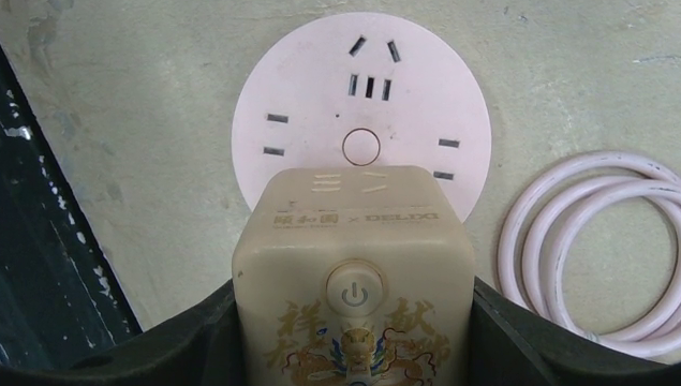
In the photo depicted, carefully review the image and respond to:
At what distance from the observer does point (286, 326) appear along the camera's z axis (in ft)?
0.360

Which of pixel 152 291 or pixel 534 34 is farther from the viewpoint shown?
pixel 152 291

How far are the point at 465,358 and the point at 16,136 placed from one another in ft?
0.690

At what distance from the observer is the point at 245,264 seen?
0.357 feet

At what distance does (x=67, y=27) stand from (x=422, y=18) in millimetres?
152

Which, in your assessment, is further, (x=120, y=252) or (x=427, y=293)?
(x=120, y=252)

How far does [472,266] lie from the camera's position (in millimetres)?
107

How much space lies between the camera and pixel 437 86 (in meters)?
0.174

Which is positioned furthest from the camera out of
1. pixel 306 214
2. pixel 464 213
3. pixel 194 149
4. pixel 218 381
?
pixel 194 149

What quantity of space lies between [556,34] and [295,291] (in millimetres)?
163

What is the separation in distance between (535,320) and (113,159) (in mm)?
190

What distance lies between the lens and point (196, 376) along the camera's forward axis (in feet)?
0.260

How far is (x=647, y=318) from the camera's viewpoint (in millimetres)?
213

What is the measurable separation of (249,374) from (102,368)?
0.159 ft

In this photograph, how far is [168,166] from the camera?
8.37 inches

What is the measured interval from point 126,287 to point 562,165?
0.209m

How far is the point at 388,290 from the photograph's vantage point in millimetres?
108

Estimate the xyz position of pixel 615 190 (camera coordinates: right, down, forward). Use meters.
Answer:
(0.124, -0.001, 0.204)

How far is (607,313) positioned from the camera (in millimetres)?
216

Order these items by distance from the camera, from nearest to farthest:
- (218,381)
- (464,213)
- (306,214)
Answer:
(218,381), (306,214), (464,213)

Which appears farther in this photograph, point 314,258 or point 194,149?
point 194,149

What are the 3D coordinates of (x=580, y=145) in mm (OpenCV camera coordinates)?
(108, -21, 203)

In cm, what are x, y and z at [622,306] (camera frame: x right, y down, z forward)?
(13.5, 5.4, 21.5)
